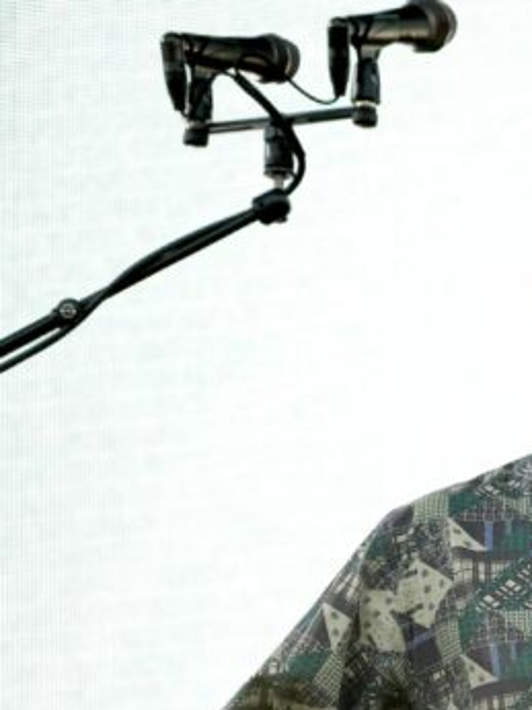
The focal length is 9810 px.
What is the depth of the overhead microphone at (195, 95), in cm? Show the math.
Edges: (162, 67), (299, 67)
Actual span across the view ≈ 13.6 cm
Span in the image = 299 − 162 = 137 px
Distance from the camera = focal length × actual span / span in the image = 9810 × 13.6 / 137 = 973.8 cm
